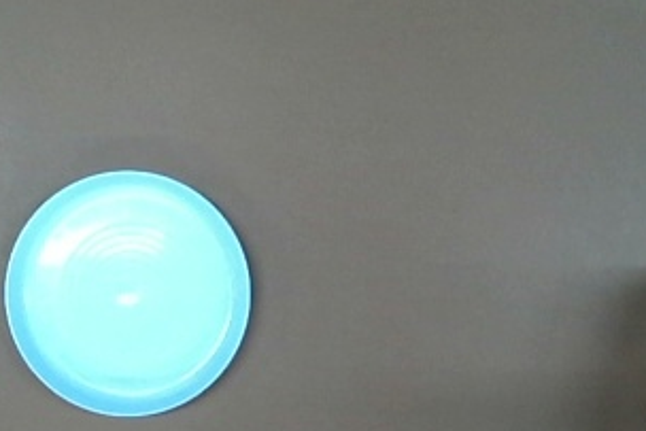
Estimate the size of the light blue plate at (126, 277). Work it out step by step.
Physical size ~ 18.5 cm
Edges: (5, 294), (249, 294)
Size in pixels = 249 - 5 = 244 px
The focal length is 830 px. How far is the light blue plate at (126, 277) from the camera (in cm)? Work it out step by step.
Distance from the camera = focal length * physical size / size in pixels = 830 * 18.5 / 244 = 62.9 cm
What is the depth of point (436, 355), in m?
0.640
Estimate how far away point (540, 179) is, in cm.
63.5
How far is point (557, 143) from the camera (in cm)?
63.4
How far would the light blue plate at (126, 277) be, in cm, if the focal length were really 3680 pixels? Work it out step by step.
Distance from the camera = focal length * physical size / size in pixels = 3680 * 18.5 / 244 = 279.0 cm
